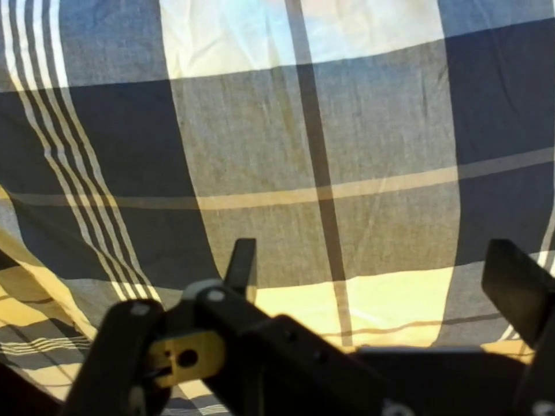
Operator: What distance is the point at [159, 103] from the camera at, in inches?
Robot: Estimated at 10.2 in.
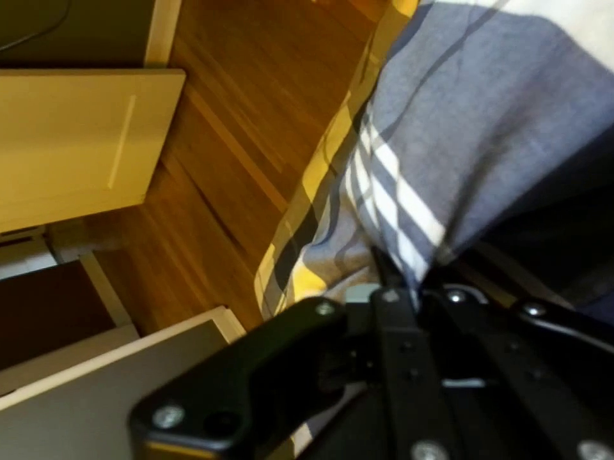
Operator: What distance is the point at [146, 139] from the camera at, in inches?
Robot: Estimated at 82.1 in.
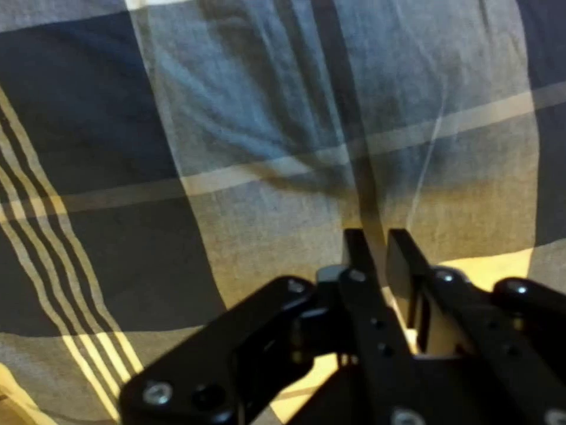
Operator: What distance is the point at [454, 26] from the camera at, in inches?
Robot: Estimated at 7.1 in.
